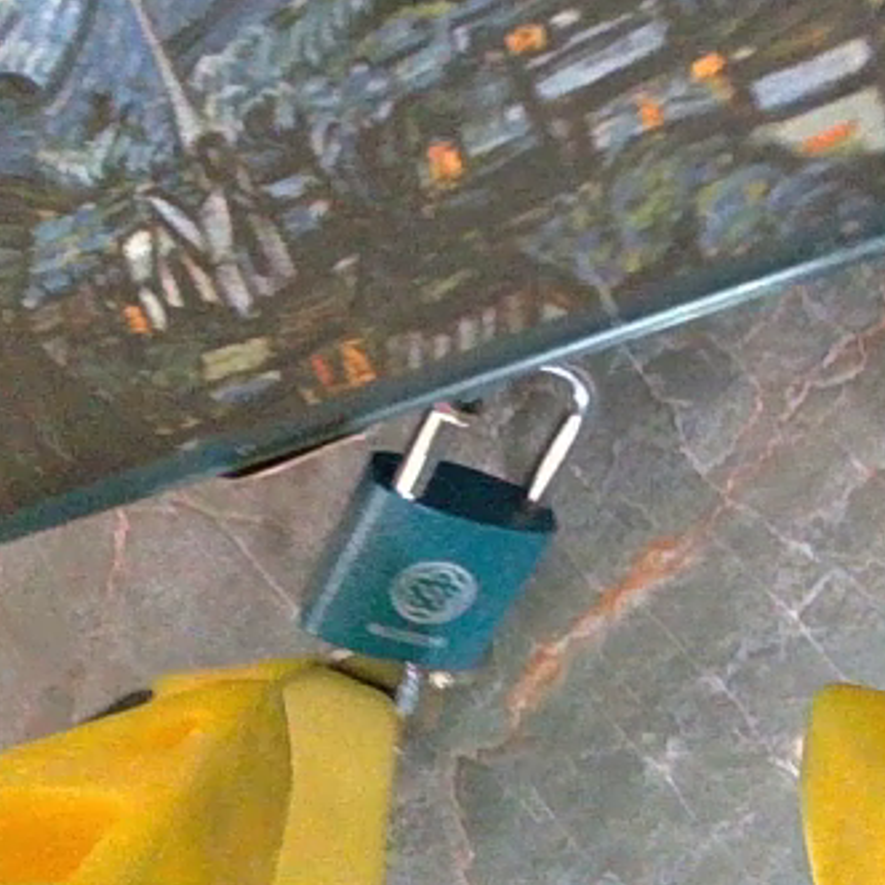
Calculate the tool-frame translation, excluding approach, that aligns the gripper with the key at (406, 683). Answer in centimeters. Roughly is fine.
Left 2 cm / down 3 cm
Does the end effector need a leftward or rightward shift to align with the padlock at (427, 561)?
Left
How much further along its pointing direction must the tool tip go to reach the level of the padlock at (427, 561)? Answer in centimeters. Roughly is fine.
About 3 cm
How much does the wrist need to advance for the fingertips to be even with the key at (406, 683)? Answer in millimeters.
About 37 mm
